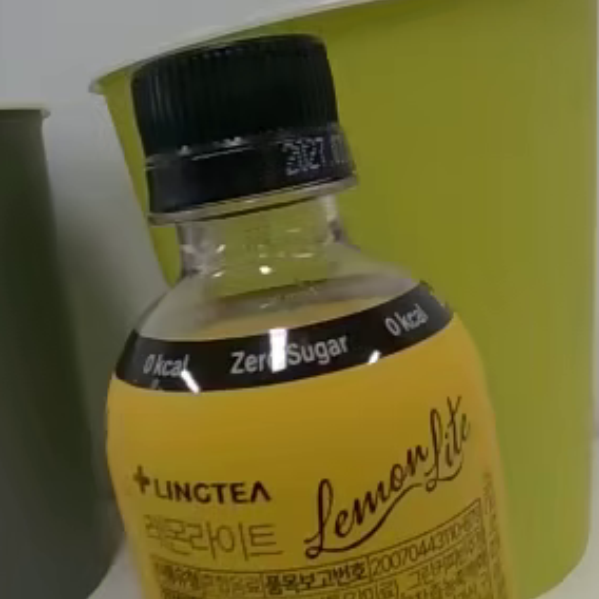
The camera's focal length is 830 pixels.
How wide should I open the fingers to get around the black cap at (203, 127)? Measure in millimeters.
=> Somewhere near 28 millimeters.
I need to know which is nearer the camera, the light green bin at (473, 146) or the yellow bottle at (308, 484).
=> The yellow bottle is the nearer one.
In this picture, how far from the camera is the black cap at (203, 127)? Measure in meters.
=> Maybe 0.113 meters.
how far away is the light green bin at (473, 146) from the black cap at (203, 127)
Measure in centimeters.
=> ~17.7 centimeters
